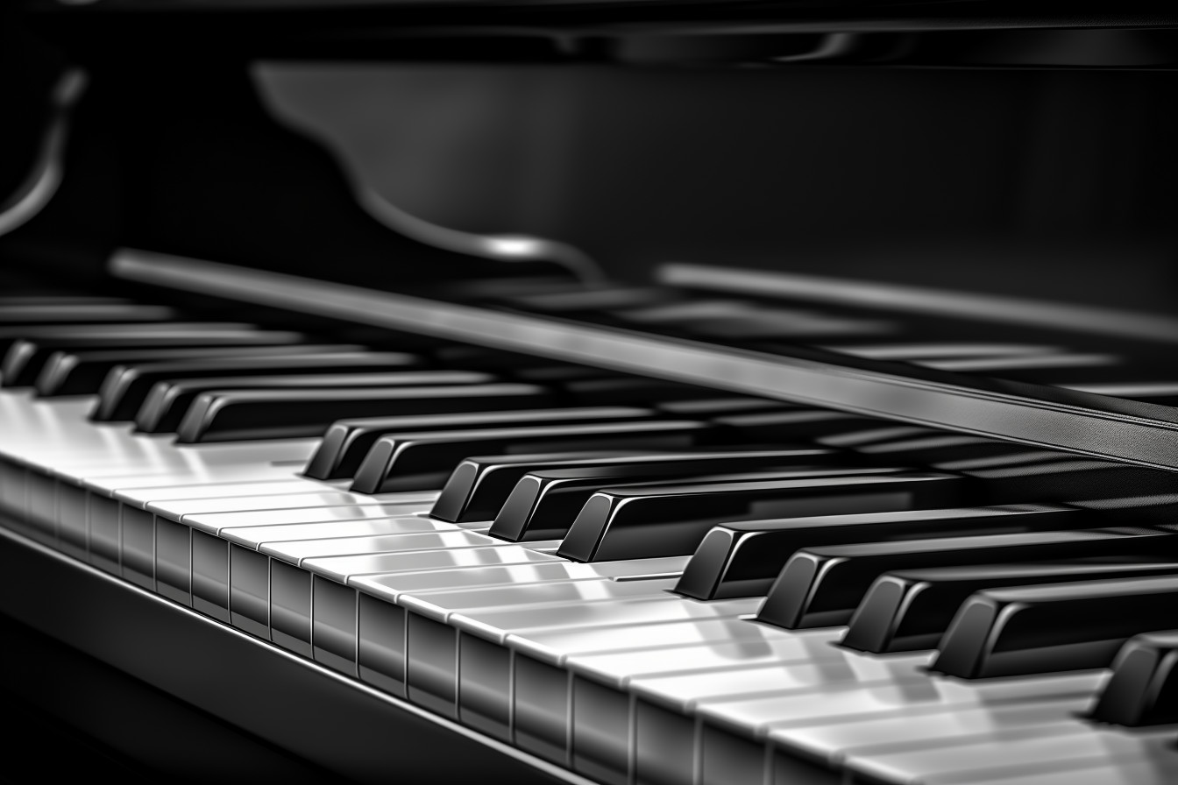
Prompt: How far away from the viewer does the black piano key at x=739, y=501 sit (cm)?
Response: The depth is 51.9 cm.

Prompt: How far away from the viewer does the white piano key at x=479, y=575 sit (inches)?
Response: The white piano key at x=479, y=575 sits about 19.3 in away.

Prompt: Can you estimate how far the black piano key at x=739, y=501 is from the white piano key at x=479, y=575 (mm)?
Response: About 60 mm.

